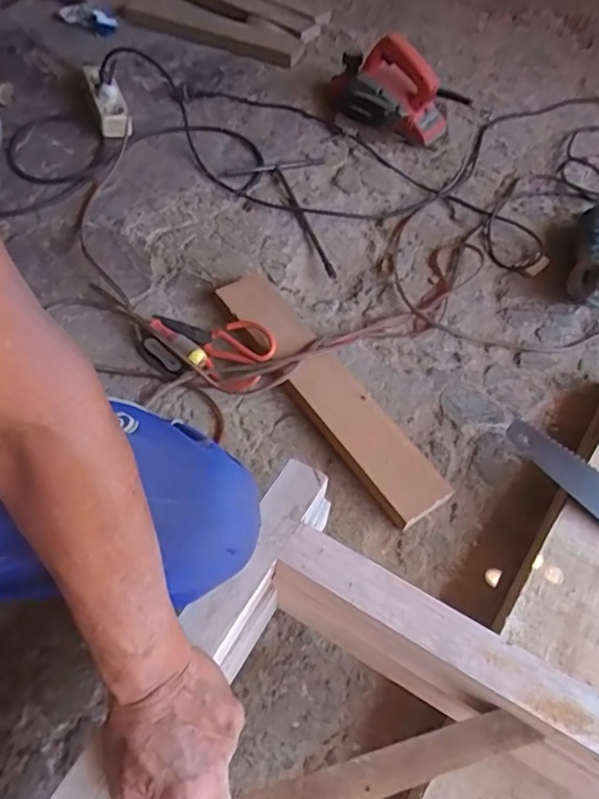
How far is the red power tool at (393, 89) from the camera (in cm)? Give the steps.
Edges: (345, 52), (437, 140)
Physical span across the view ≈ 24.9 cm
Apparent span = sqrt((437 - 345)^2 + (140 - 52)^2) = 127 px
Focal length ≈ 570 px
Distance from the camera = focal length * physical span / apparent span = 570 * 24.9 / 127 = 111.8 cm
